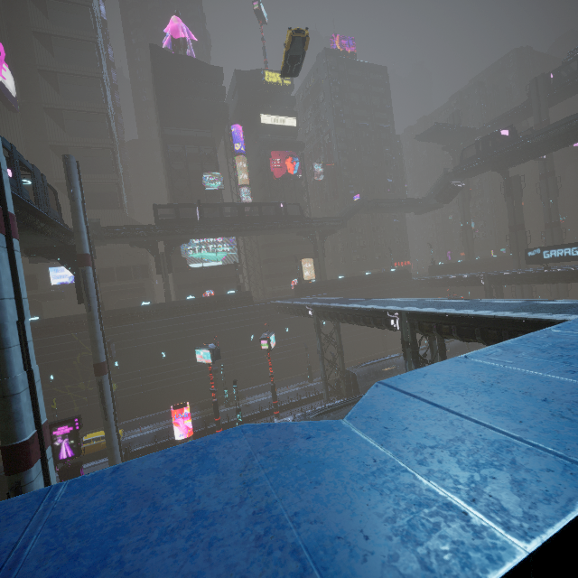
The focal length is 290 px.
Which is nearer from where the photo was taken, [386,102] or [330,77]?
[330,77]

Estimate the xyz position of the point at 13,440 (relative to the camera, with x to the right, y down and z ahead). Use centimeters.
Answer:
(-1017, 559, 1069)

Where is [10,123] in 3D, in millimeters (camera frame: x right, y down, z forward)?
(-43021, -25590, 44625)

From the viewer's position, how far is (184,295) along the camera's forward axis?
49.5 m

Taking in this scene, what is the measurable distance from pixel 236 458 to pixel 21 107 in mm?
67042

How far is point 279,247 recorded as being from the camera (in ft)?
185

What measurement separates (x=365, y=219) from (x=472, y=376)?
219 feet

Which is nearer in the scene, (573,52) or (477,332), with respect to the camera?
(477,332)

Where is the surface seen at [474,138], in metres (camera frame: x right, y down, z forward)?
(41.82, -33.89, 65.12)

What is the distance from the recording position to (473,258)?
66375 millimetres

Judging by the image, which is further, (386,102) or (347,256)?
(386,102)

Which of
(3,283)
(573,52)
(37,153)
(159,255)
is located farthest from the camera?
(573,52)

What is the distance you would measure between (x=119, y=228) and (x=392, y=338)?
154 feet

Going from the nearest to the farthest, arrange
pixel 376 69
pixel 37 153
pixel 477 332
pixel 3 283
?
pixel 3 283, pixel 477 332, pixel 37 153, pixel 376 69

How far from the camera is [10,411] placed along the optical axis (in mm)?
10664

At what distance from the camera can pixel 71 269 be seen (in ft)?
78.5

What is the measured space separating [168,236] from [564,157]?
103 meters

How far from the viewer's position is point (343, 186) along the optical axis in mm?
60688

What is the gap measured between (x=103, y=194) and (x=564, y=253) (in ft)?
219

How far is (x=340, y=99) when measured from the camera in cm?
6153

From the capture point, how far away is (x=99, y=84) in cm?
4981

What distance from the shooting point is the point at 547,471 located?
1028mm

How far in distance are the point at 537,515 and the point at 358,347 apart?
51.7 metres
